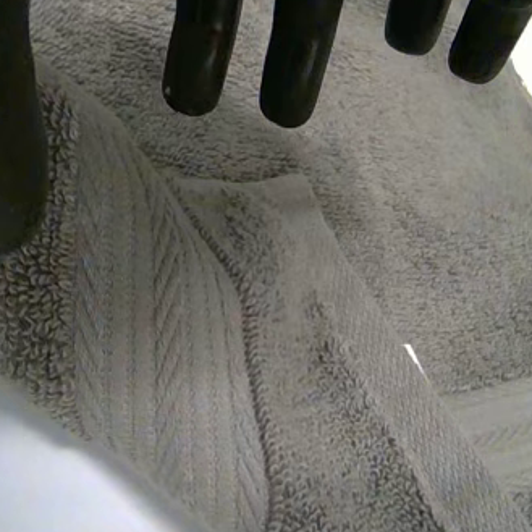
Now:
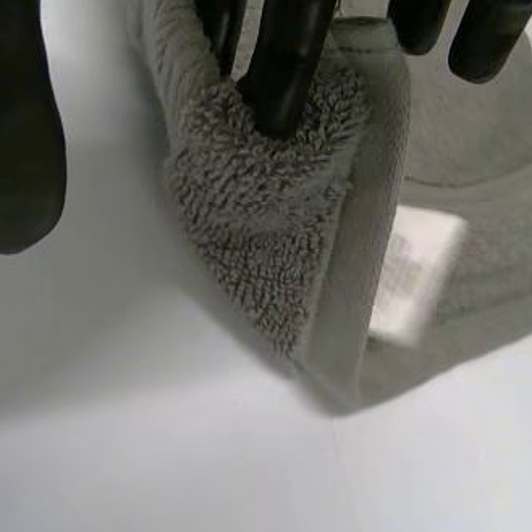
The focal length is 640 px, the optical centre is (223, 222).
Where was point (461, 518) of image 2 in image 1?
out of view
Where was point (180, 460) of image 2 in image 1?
out of view
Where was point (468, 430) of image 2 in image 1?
out of view
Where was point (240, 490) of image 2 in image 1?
out of view
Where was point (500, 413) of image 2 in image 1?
out of view
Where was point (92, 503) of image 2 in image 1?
out of view
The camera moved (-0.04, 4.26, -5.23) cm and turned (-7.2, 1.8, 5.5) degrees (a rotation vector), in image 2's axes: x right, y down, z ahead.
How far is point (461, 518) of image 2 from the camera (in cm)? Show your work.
Same point in image 1: out of view, so can't triangulate
Depth ≈ 22.9 cm
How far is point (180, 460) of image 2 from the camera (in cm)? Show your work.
Same point in image 1: out of view, so can't triangulate
Depth ≈ 17.3 cm
